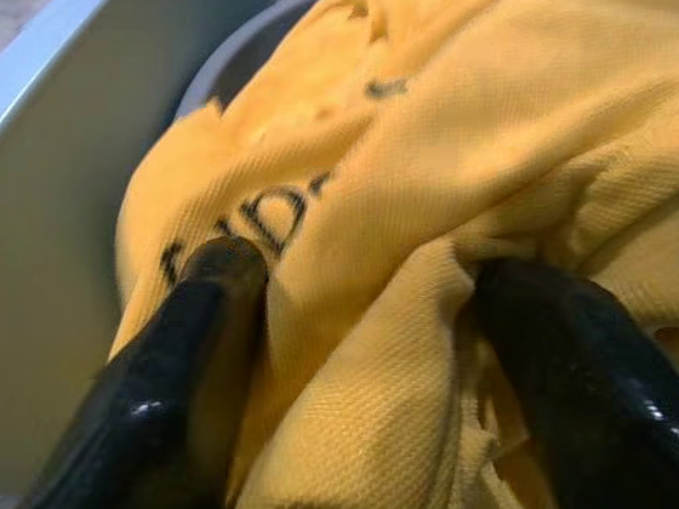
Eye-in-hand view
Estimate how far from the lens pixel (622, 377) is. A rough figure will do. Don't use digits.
Six centimetres.
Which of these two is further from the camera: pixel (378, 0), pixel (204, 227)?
Pixel (378, 0).
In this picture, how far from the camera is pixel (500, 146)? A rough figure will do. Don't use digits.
Nine centimetres.
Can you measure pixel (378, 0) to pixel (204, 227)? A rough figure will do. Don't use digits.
Fifteen centimetres.
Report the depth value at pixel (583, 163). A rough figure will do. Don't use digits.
Eight centimetres.
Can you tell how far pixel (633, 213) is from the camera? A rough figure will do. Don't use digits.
Eight centimetres.
